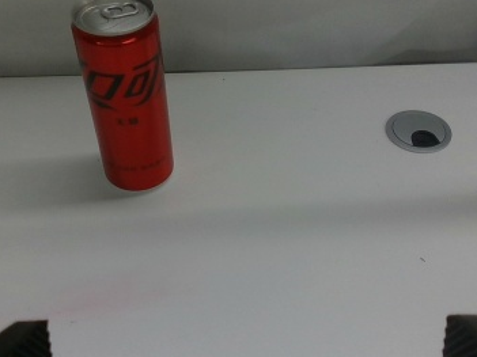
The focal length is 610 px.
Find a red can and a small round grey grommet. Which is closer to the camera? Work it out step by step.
Red can: pixel (114, 25), depth: about 39.2 cm
Small round grey grommet: pixel (417, 129), depth: about 54.6 cm
Depths: 39.2 < 54.6
Closer: red can
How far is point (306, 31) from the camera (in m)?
0.622
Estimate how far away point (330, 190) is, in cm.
49.4
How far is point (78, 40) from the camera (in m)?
0.398
